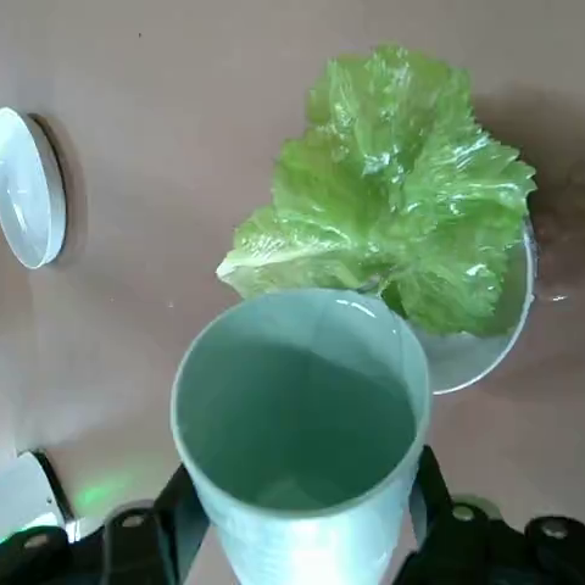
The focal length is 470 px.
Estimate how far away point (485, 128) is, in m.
0.22
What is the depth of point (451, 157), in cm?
17.1
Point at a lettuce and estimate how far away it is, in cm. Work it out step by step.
Location: (400, 201)
Edge pixels: (278, 158), (520, 234)
Apparent size = √((520 - 278)² + (234 - 158)²) = 254 px
Physical size ≈ 10.7 cm
Depth = focal length · physical size / apparent size = 470 · 10.7 / 254 = 19.8 cm
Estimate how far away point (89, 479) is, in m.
0.65
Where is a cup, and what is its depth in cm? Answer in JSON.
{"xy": [302, 395], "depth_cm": 15.6}
